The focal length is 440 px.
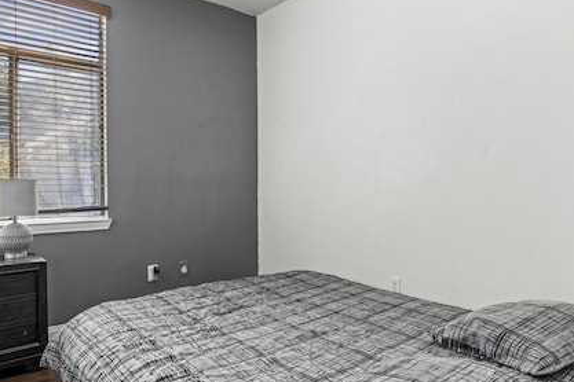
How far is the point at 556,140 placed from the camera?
2.23m

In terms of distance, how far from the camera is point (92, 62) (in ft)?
10.5

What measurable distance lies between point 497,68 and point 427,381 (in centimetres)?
195

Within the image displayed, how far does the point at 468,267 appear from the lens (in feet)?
8.57

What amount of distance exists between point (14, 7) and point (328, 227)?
270 centimetres

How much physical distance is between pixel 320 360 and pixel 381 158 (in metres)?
1.75

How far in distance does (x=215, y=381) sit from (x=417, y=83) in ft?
7.22

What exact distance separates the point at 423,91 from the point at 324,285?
1.39 meters

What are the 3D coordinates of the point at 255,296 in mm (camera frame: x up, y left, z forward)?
(-604, 183, 2503)

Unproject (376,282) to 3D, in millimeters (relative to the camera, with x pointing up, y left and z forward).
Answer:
(-655, -638, 3149)

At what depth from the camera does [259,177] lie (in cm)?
418

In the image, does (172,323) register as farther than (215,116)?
No

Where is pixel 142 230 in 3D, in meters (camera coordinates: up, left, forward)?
(-0.31, 1.14, 3.43)

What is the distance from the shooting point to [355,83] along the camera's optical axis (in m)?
3.23

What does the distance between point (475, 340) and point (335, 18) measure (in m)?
2.60

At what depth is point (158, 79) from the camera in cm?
349

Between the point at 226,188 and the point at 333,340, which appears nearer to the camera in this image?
the point at 333,340

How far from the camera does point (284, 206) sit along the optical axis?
12.8ft

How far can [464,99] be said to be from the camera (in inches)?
102

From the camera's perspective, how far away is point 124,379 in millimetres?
1516

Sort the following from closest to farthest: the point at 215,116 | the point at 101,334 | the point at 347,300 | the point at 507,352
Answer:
1. the point at 507,352
2. the point at 101,334
3. the point at 347,300
4. the point at 215,116

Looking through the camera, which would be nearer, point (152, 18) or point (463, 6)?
point (463, 6)

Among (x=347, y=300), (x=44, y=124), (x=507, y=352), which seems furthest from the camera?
(x=44, y=124)
